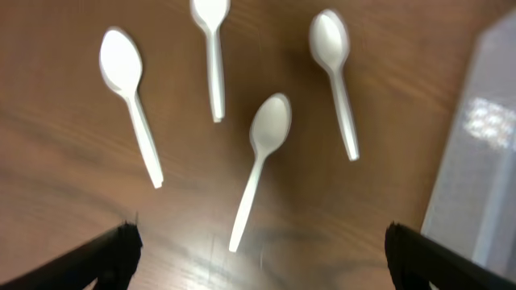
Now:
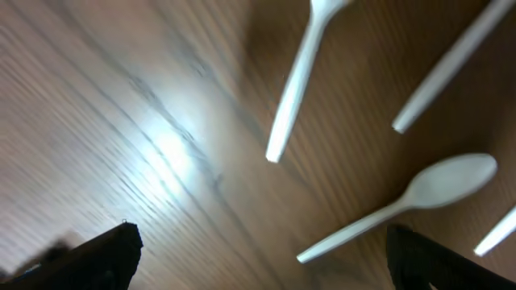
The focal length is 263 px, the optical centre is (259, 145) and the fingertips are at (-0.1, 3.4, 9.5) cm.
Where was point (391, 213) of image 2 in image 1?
[260, 168]
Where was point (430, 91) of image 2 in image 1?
[216, 78]
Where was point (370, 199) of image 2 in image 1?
[243, 171]
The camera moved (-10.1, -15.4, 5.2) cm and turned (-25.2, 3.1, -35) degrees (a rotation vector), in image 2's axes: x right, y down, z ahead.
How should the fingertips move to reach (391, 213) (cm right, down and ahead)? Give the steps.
Match in image 1: (260, 168)
Lens distortion: small
Without the rotation = (260, 168) rotated by (25.2, -3.1, 35) degrees = (268, 47)
Shift in y = 47 - 213 = -166 px
Pixels from centre = 47 - 145 = -98 px
Depth = (focal length * move down - pixels from centre * move ahead) / shift = (263 * (-15.4) - (-98) * 5.2) / (-166) = (-4050.2 - (-509.6)) / (-166) = -3540.6 / (-166) = 21.3 cm
Right of the camera = (x - centre x) * depth / focal length = (391 - 259) * 21.3 / 263 = 10.7 cm
Down from the camera = (y - centre y) * depth / focal length = (213 - 145) * 21.3 / 263 = 5.5 cm
Offset = (right, down, depth) - fingertips = (10.7, 5.5, 21.3) - (-0.1, 3.4, 9.5) = (10.8, 2.1, 11.8) cm
Between the fingers? no
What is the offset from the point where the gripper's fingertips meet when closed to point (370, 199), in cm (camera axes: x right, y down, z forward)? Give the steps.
Match in image 1: (243, 171)
Lens distortion: small
Without the rotation = (243, 171) rotated by (25.2, -3.1, 35) degrees = (251, 39)
Shift in y = 39 - 199 = -160 px
Pixels from centre = 39 - 145 = -106 px
Depth = (focal length * move down - pixels from centre * move ahead) / shift = (263 * (-15.4) - (-106) * 5.2) / (-160) = (-4050.2 - (-551.2)) / (-160) = -3499 / (-160) = 21.9 cm
Right of the camera = (x - centre x) * depth / focal length = (370 - 259) * 21.9 / 263 = 9.2 cm
Down from the camera = (y - centre y) * depth / focal length = (199 - 145) * 21.9 / 263 = 4.5 cm
Offset = (right, down, depth) - fingertips = (9.2, 4.5, 21.9) - (-0.1, 3.4, 9.5) = (9.3, 1.1, 12.4) cm
Between the fingers? no
